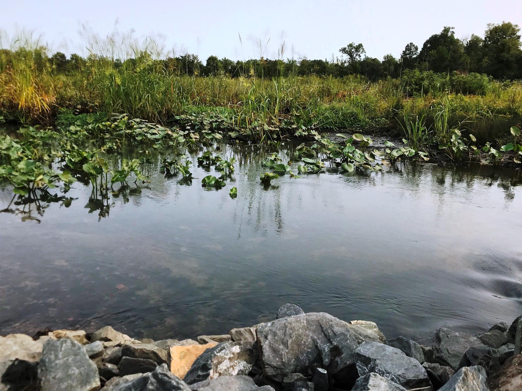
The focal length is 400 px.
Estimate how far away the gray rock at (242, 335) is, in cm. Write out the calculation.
Edge pixels: (229, 334), (255, 334)
Actual span ~ 12.1 cm
Span in the image = 255 - 229 = 26 px
Distance from the camera = focal length * actual span / span in the image = 400 * 12.1 / 26 = 186.2 cm
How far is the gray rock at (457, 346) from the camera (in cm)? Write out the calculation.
Edge pixels: (439, 328), (482, 345)
Actual span ~ 20.7 cm
Span in the image = sqrt((482 - 439)**2 + (345 - 328)**2) = 46 px
Distance from the camera = focal length * actual span / span in the image = 400 * 20.7 / 46 = 180.0 cm
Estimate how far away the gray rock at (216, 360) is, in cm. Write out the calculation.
Edge pixels: (189, 370), (257, 358)
Actual span ~ 27.4 cm
Span in the image = sqrt((257 - 189)**2 + (370 - 358)**2) = 69 px
Distance from the camera = focal length * actual span / span in the image = 400 * 27.4 / 69 = 158.8 cm
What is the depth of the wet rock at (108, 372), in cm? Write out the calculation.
Edge pixels: (98, 371), (119, 371)
Actual span ~ 8.3 cm
Span in the image = 119 - 98 = 21 px
Distance from the camera = focal length * actual span / span in the image = 400 * 8.3 / 21 = 158.1 cm
